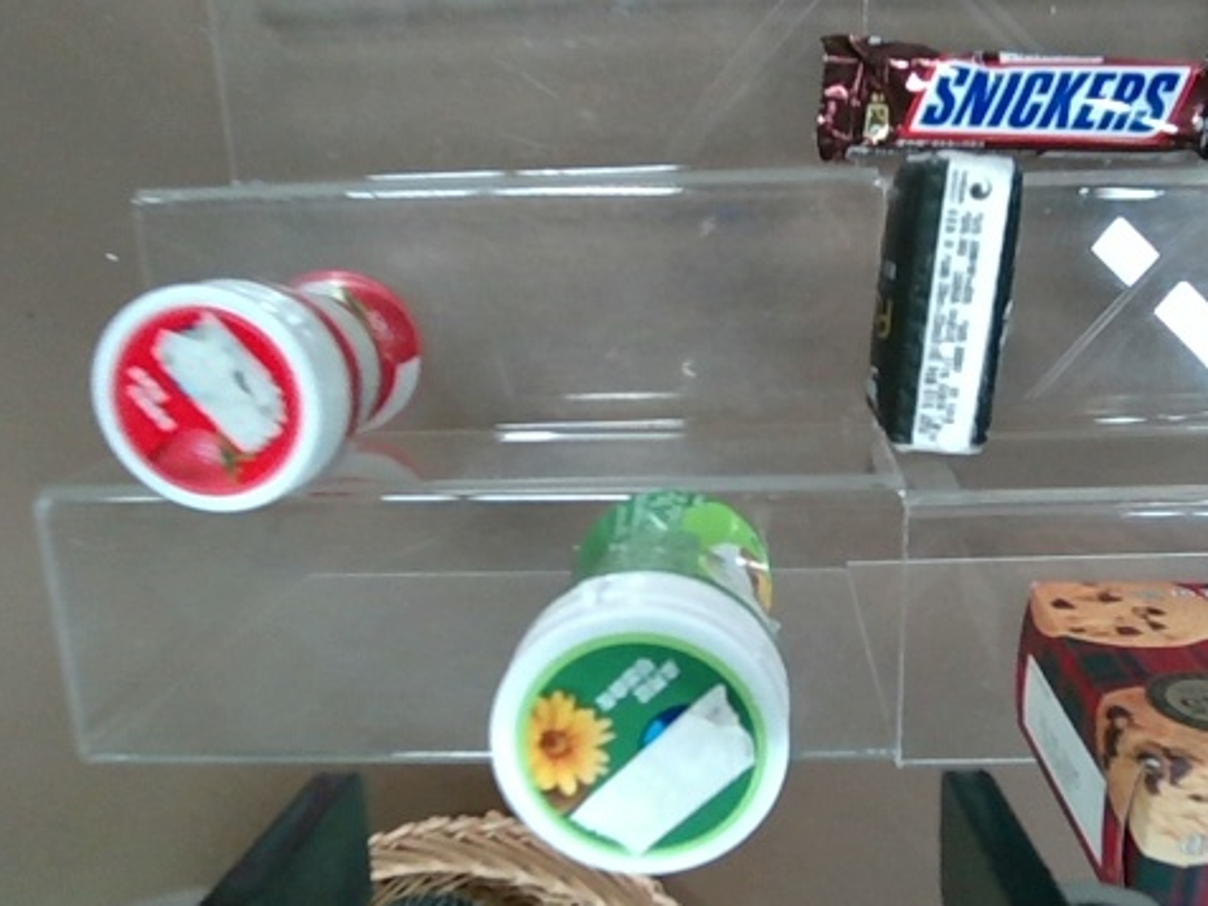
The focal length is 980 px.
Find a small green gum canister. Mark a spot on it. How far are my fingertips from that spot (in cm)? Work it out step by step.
Where the fingertips would meet: pixel (658, 781), depth ≈ 15.5 cm
Small green gum canister: pixel (648, 696), depth ≈ 17.4 cm
Forward = object depth - fingertip depth = 17.4 - 15.5 = 1.9 cm
Right of the fingertips ≈ -0.3 cm
Down from the fingertips ≈ -0.9 cm
Distance = √(forward² + right² + down²) = √(1.9² + (-0.3)² + (-0.9)²) = 2.1 cm
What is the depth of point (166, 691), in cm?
26.8
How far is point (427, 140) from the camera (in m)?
0.378
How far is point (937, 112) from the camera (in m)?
0.327
